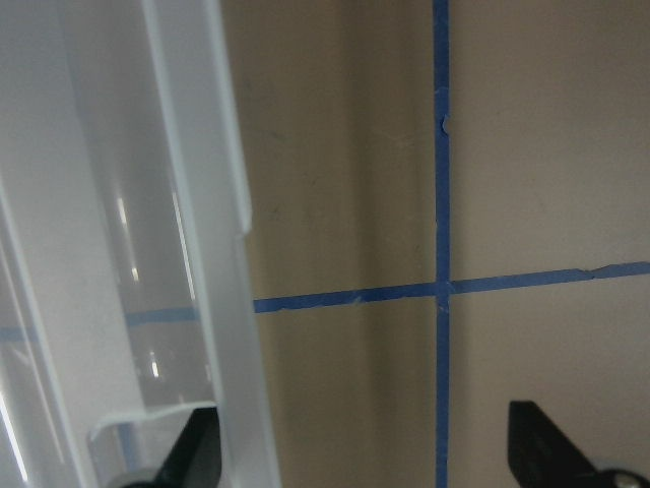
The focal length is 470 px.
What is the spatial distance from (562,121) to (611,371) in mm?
203

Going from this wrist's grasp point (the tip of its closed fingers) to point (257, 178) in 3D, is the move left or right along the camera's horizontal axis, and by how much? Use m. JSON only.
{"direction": "left", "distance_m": 0.057}

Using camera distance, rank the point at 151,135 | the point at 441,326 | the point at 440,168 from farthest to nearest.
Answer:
the point at 441,326 → the point at 440,168 → the point at 151,135

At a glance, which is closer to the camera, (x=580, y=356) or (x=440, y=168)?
(x=440, y=168)

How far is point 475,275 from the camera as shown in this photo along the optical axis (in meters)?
0.340

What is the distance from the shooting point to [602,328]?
362 millimetres

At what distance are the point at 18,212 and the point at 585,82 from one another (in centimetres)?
37.6

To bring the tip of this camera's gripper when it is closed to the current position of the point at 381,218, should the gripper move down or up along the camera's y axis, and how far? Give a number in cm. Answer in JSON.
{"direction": "up", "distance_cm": 7.5}

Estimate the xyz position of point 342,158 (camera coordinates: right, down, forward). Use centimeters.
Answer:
(1.0, -5.6, 30.9)

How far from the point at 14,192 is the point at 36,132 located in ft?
0.133

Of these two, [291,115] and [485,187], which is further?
[485,187]

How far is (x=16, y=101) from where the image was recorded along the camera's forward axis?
0.917 ft

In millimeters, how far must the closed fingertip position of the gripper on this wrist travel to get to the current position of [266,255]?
175

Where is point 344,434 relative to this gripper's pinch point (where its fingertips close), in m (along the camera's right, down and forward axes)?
(0.002, 0.088, 0.202)

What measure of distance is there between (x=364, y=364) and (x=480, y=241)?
0.123 m

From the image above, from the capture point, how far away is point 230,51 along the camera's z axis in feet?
0.937

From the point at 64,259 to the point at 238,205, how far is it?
11.8 centimetres

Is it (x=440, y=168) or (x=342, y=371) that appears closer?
(x=440, y=168)

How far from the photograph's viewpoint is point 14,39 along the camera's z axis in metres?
0.271

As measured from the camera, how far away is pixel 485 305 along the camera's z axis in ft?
1.137

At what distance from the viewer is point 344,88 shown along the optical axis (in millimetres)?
298

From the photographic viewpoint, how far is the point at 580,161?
0.326m

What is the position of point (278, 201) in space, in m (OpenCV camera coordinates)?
(-0.032, -0.028, 0.311)

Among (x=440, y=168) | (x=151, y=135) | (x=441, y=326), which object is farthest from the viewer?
(x=441, y=326)

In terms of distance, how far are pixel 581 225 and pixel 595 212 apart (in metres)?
0.013

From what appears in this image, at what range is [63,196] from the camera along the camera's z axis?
0.296 metres

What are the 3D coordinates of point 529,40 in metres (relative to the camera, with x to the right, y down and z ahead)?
(0.130, -0.131, 0.302)
